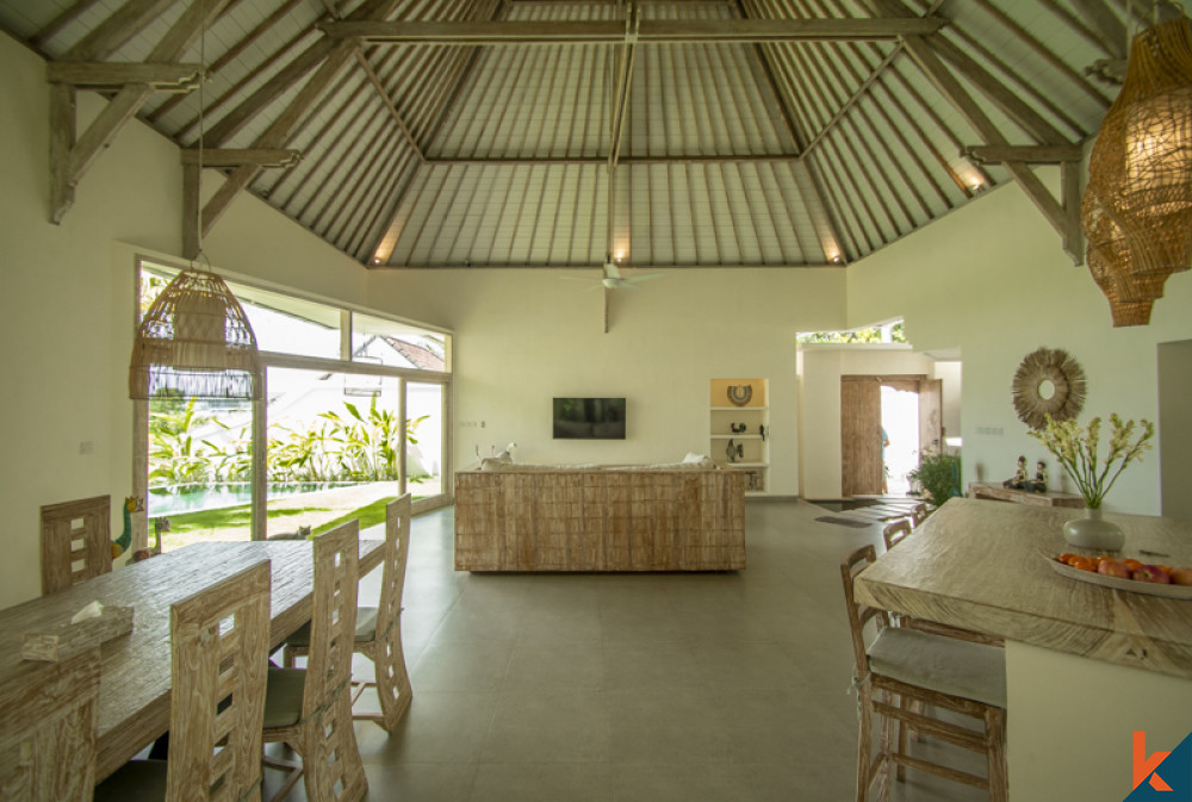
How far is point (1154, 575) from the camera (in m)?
1.74
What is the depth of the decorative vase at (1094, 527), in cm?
221.5
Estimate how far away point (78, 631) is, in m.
1.53
